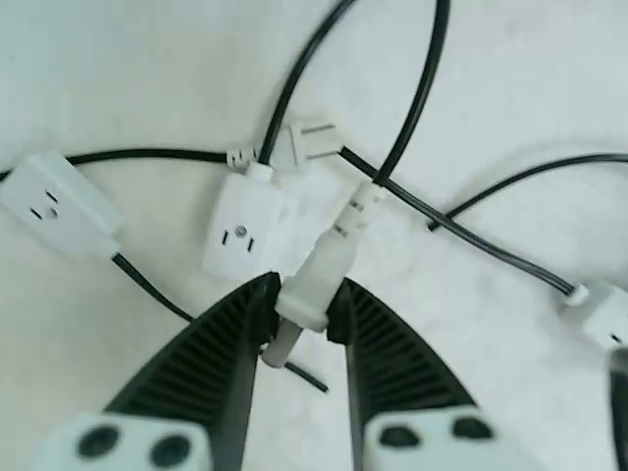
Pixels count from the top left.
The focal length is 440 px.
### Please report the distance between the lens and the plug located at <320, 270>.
Approximately 12.4 centimetres

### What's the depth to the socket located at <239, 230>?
Approximately 20.8 centimetres

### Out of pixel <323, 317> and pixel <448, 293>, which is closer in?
Pixel <323, 317>

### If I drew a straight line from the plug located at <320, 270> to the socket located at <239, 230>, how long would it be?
Approximately 9.2 centimetres

